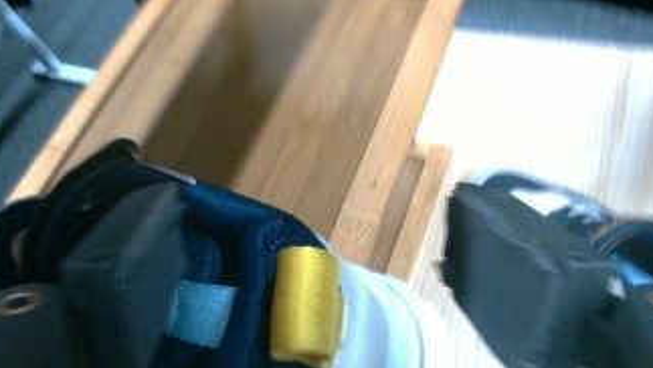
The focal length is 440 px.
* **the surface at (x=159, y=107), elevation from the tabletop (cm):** 19.1
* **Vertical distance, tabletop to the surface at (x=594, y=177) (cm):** 0.0
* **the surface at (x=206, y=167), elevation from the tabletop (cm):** 19.1
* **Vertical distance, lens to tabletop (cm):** 38.0
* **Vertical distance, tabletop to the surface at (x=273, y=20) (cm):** 19.3
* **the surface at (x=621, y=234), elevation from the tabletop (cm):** 9.6
